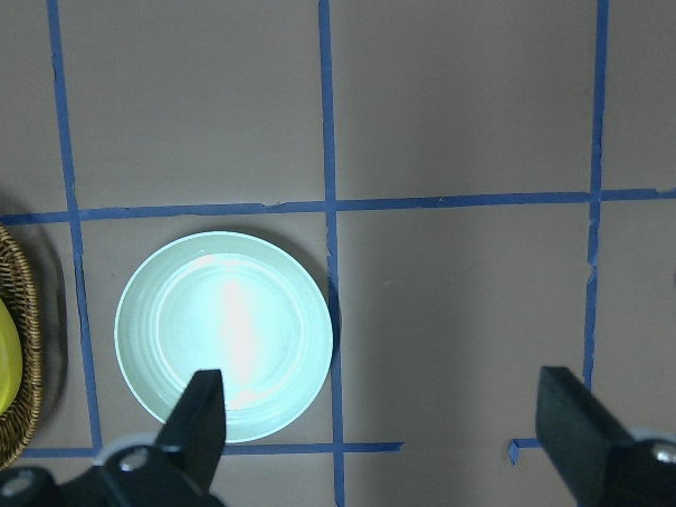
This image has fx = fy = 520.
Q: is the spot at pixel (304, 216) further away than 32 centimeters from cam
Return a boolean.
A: True
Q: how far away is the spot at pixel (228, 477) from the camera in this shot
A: About 52 centimeters
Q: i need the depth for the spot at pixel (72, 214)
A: About 48 centimeters
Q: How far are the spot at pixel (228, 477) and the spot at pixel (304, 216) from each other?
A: About 27 centimeters
